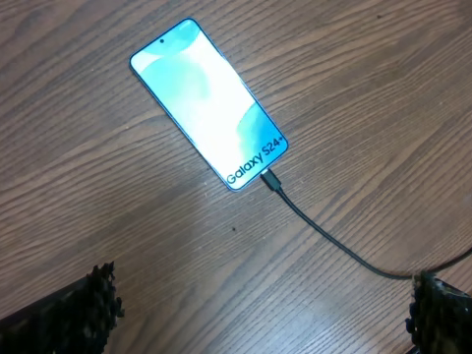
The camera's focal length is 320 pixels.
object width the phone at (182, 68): 0.07 metres
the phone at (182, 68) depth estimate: 0.30 metres
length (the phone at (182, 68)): 0.16 metres
